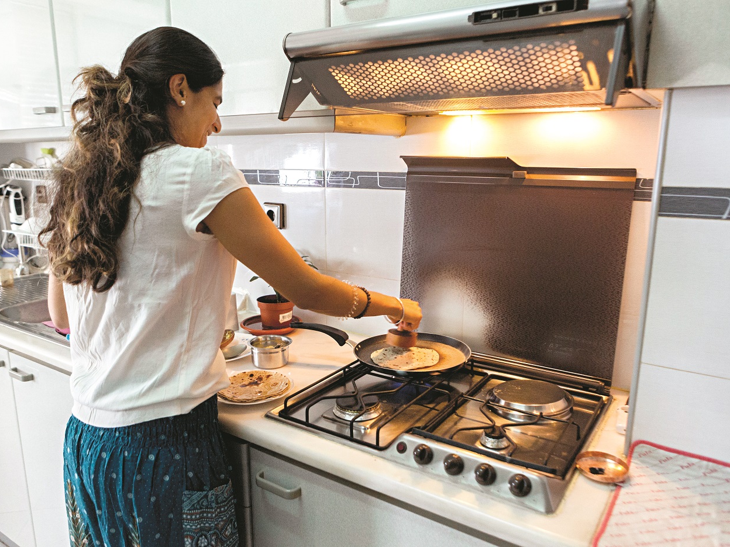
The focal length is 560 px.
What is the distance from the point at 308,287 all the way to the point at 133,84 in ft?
1.56

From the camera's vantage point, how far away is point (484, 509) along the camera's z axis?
87 cm

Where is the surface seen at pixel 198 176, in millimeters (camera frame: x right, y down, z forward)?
(-277, -162, 933)

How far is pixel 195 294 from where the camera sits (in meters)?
1.04

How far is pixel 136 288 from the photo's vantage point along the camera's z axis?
1005mm

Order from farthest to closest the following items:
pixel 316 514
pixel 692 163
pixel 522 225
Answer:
pixel 522 225
pixel 316 514
pixel 692 163

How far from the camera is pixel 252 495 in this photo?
47.3 inches

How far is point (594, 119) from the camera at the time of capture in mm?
1251

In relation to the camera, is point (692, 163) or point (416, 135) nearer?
point (692, 163)

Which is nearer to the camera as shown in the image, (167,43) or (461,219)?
(167,43)

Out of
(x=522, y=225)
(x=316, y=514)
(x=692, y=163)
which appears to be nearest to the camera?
(x=692, y=163)

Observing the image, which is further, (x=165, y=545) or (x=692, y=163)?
(x=165, y=545)

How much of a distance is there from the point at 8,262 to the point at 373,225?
2074mm

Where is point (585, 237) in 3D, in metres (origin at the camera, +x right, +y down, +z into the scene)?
(0.50, -0.08, 1.30)

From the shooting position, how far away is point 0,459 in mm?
1889

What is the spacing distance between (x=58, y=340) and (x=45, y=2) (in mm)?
1078

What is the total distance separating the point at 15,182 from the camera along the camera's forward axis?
2.72 meters

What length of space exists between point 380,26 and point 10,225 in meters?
2.46

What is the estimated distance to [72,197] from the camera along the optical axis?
0.98 meters

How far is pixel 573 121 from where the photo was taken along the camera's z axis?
128 cm

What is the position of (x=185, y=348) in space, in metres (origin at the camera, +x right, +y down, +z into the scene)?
(-0.34, 0.14, 1.06)

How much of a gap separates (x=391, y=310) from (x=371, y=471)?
15.6 inches

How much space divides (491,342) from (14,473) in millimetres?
1594
